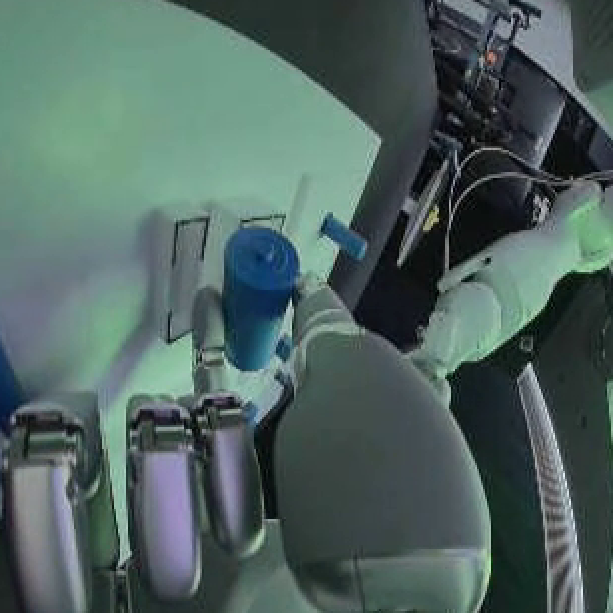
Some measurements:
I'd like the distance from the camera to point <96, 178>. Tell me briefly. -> Depth: 72mm.
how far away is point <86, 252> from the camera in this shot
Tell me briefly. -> Roughly 79mm.
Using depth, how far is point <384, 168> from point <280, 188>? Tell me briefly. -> It's about 252mm.
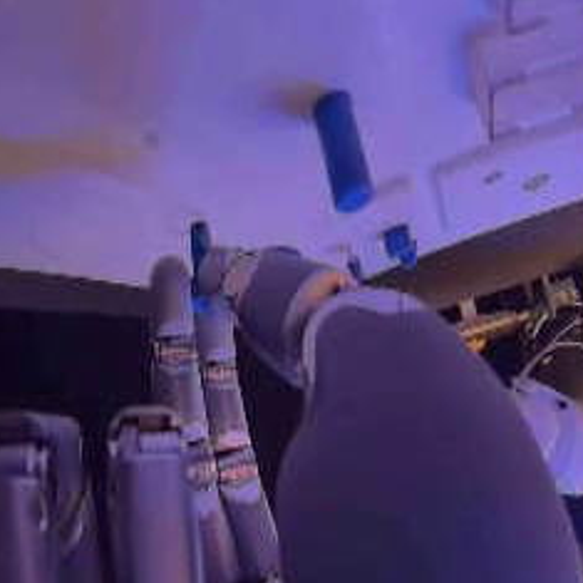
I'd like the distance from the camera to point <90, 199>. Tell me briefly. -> Depth: 160mm.
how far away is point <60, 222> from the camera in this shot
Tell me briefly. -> Roughly 165mm.
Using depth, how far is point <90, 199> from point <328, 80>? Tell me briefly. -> It's about 126mm.
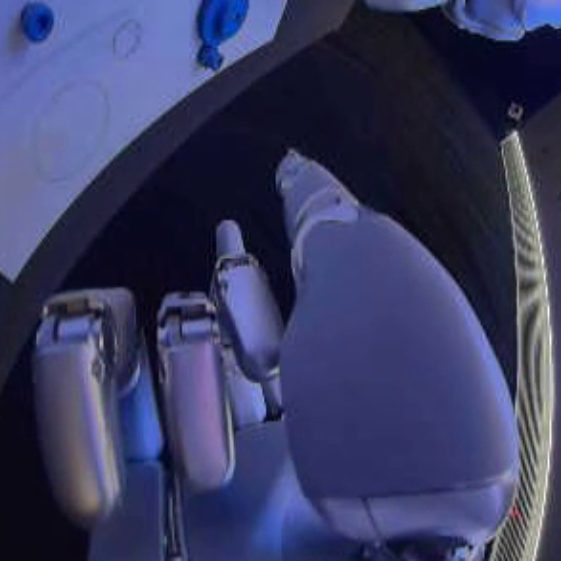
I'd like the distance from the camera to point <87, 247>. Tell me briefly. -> Depth: 240mm.
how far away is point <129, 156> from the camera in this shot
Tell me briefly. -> Roughly 228mm.
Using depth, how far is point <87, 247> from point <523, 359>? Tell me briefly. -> It's about 2167mm.
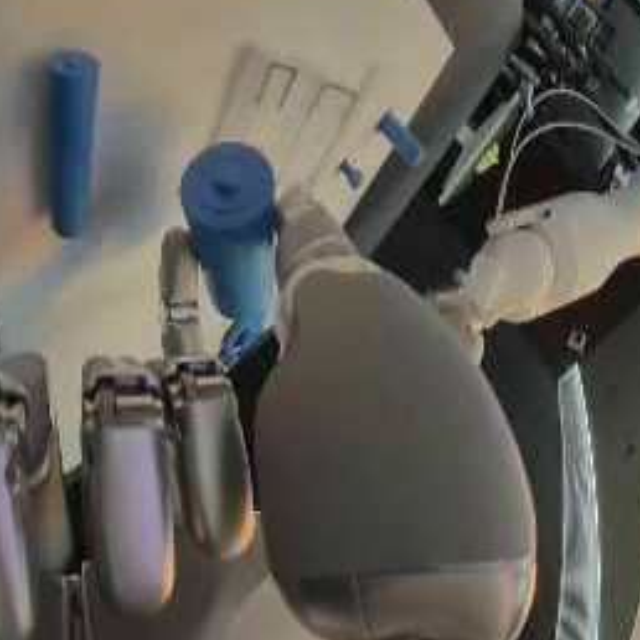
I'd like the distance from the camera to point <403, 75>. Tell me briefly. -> Depth: 254mm.
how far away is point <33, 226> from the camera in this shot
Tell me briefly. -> Roughly 90mm.
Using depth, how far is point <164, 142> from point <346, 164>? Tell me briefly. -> It's about 173mm.
